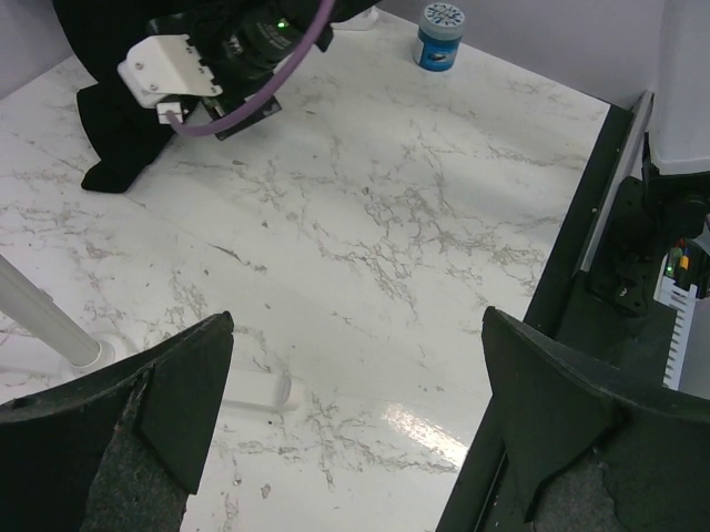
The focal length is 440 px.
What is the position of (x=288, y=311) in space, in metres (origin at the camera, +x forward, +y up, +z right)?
(0.448, -0.046, -0.075)

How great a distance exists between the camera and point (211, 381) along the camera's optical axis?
128 mm

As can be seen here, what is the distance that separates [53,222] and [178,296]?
0.176m

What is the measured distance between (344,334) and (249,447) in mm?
136

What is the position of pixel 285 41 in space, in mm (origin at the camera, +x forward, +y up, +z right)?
(382, 200, -67)

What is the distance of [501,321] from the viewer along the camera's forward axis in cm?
13.0

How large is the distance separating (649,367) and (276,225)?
16.77 inches

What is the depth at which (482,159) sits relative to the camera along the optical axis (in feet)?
1.892

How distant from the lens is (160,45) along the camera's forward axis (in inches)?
14.70

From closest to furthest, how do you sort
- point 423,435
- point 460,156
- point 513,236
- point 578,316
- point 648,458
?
point 648,458, point 423,435, point 578,316, point 513,236, point 460,156

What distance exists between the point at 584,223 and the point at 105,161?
1.915 ft

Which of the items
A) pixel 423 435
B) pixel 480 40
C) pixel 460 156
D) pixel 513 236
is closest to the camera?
pixel 423 435

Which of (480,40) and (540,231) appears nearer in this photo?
(540,231)

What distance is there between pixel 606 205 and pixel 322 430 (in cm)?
44.6

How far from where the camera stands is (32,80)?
58.7cm

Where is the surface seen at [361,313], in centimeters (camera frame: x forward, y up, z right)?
(45.5, -4.8, 0.0)

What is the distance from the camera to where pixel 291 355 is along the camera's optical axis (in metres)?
0.426

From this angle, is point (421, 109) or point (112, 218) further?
point (421, 109)

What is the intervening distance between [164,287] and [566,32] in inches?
26.87

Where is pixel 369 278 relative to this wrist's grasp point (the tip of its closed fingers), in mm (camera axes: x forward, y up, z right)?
(326, 6, 11)

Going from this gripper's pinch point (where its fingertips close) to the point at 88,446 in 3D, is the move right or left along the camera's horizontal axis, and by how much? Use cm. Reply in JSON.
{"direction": "left", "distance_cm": 4.4}

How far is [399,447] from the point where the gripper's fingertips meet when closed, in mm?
286

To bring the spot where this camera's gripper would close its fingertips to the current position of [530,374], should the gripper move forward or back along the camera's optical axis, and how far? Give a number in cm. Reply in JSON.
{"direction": "back", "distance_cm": 4.3}

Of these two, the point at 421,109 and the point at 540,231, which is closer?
the point at 540,231

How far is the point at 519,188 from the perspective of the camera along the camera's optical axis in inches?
21.90

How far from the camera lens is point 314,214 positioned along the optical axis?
0.511m

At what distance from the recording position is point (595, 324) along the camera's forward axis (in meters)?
0.466
